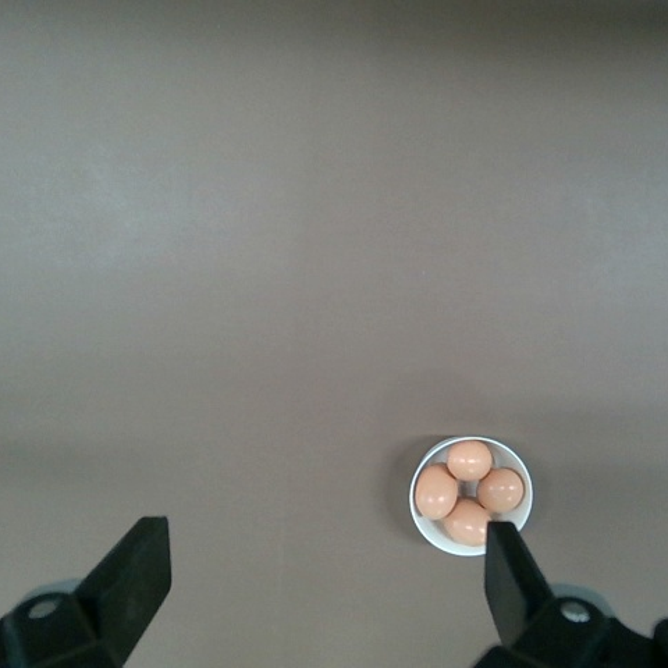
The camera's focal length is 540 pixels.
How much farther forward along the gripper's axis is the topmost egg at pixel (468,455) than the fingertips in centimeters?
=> 33.8 cm.
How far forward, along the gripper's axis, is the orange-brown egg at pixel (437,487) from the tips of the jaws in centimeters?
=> 33.7 cm.
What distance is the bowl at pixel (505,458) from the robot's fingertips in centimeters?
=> 40.0 cm.
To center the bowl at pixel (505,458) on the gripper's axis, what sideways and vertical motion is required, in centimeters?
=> Right: 15.0 cm, down: 10.3 cm.
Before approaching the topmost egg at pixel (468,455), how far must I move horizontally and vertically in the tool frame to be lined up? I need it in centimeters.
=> Right: 10.9 cm, down: 9.4 cm.
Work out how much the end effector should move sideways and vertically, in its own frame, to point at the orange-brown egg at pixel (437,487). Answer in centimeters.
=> Right: 8.0 cm, down: 12.5 cm.
